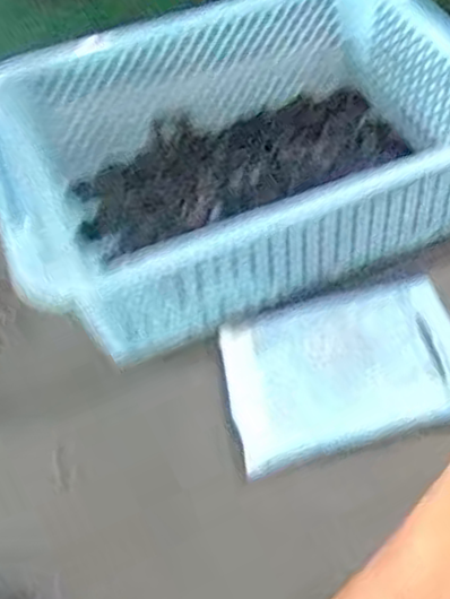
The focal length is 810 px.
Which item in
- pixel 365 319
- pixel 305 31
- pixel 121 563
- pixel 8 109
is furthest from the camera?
pixel 305 31

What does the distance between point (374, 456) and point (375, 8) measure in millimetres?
439

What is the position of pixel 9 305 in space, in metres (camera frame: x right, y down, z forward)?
(-0.169, 0.003, 0.661)

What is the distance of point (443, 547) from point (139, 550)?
26.6 cm

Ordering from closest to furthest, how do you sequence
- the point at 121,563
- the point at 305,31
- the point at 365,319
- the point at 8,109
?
the point at 121,563, the point at 365,319, the point at 8,109, the point at 305,31

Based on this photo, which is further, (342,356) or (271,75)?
(271,75)

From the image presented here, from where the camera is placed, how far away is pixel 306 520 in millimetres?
520

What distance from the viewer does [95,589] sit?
0.50 m

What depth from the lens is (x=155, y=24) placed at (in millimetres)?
718

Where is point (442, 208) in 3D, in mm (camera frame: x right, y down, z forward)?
(168, -70, 609)

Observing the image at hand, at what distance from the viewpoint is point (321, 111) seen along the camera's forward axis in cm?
77.7

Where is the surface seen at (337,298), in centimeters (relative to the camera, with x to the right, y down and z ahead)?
(8.5, -0.1, 60.7)

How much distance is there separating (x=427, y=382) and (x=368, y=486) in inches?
3.08

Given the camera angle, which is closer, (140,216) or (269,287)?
(269,287)

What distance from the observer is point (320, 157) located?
0.73 metres

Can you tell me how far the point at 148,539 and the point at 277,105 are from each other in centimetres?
44.2

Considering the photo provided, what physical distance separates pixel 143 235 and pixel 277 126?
18.2 cm

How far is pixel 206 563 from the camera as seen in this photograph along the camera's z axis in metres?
0.52

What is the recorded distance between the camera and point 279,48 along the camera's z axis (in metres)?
0.76

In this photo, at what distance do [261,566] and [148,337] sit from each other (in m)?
0.18

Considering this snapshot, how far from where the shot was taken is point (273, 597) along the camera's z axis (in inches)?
20.00

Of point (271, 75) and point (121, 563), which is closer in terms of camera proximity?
point (121, 563)

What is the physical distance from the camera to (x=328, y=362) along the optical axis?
55.4 cm
